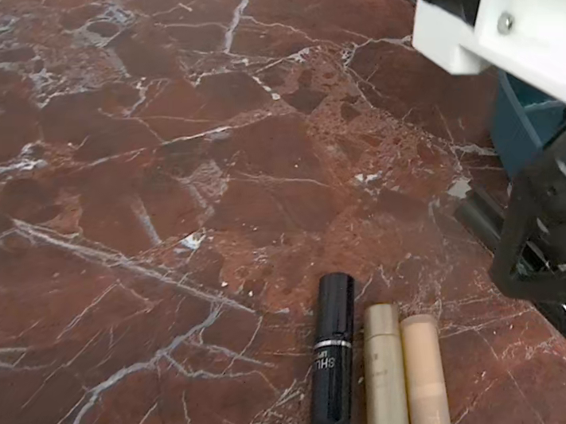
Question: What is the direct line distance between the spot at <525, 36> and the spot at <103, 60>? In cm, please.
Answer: Roughly 32.5 centimetres

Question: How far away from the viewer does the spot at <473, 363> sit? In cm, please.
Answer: Roughly 29.9 centimetres

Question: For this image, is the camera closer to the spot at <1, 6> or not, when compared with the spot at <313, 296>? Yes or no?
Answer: No

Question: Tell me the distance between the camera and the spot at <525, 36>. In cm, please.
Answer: Roughly 17.5 centimetres

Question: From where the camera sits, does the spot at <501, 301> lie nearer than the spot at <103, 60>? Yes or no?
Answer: Yes

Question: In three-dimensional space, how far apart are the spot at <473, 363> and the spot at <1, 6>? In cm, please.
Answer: Roughly 40.1 centimetres

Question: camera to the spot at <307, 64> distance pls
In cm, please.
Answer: Roughly 42.7 centimetres

